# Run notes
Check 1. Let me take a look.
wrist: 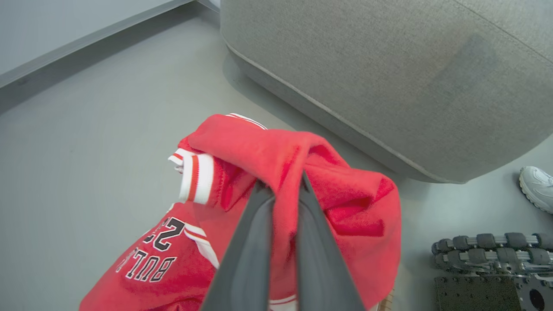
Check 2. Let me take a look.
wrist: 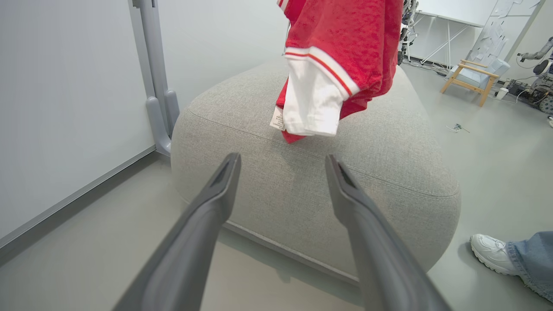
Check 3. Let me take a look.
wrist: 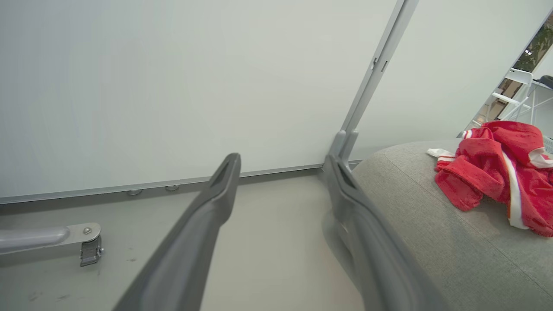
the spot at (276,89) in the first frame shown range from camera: 440 mm
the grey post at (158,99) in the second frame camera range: 617 mm
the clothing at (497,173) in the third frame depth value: 350 mm
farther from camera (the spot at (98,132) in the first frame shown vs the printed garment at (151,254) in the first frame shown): the spot at (98,132) in the first frame shown
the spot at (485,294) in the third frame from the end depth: 289 mm
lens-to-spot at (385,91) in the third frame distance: 753 mm
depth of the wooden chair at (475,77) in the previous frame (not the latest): 1985 mm
